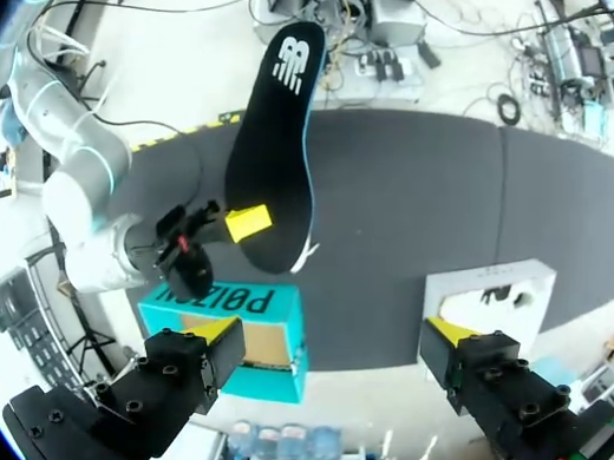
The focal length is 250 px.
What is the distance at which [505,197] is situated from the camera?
1.561ft

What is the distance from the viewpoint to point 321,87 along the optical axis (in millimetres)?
1058

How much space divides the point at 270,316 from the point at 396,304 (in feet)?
1.04

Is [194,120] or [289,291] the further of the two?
[194,120]

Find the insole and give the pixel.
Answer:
[275,140]

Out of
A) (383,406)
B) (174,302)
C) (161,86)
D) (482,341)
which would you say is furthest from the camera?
(383,406)

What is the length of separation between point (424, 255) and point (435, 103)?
1001 millimetres

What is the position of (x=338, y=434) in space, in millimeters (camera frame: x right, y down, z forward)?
(236, 1999, 1814)

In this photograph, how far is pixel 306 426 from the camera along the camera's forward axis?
191.3 centimetres

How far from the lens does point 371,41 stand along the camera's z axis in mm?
936

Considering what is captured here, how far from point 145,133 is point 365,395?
8.515ft

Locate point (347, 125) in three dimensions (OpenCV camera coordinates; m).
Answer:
(0.083, -0.224, 0.496)

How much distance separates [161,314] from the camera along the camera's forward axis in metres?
0.59

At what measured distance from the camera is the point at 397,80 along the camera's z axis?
3.172 feet

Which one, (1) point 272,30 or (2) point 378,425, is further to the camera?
(2) point 378,425

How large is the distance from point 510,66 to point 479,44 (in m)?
0.25

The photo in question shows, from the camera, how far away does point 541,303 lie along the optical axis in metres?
0.44

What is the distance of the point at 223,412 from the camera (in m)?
2.04
